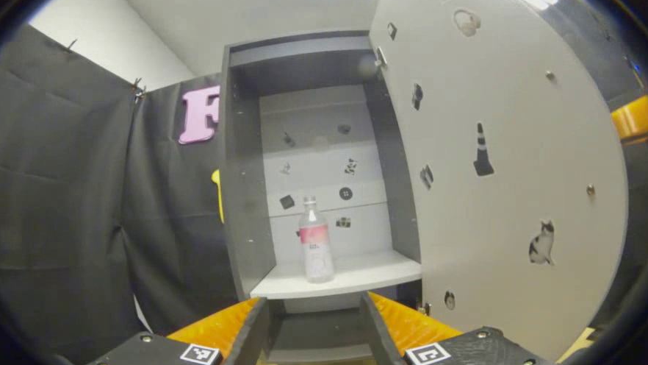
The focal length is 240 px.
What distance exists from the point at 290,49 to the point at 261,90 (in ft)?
0.820

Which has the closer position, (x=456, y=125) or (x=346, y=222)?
(x=456, y=125)

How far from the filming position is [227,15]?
1659 millimetres

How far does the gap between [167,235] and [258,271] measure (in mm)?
660

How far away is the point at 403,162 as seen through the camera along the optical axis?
52.3cm

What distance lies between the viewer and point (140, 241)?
0.835m

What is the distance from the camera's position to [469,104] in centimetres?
22.7

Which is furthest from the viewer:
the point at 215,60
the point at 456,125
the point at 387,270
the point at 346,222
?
the point at 215,60

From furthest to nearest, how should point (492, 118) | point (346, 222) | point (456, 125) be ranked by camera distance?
point (346, 222)
point (456, 125)
point (492, 118)

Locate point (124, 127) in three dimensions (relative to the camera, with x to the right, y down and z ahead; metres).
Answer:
(-1.109, -0.346, 0.923)

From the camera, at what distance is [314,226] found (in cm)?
48.3

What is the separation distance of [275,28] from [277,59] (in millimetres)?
2189

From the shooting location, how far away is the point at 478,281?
0.226m

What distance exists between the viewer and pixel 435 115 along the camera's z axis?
31.2cm

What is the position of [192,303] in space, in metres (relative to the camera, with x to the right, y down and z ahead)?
(-0.612, 0.651, 0.838)

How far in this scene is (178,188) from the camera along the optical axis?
3.019 feet

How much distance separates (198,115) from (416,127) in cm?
105.3

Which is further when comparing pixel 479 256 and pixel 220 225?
pixel 220 225

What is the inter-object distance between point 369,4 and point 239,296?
2.774 m

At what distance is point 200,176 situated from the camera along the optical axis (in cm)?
94.1

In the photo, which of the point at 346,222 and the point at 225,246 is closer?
the point at 346,222

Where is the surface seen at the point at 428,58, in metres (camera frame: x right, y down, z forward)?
(0.160, -0.210, 0.282)

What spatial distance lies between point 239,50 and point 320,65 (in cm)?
23.8
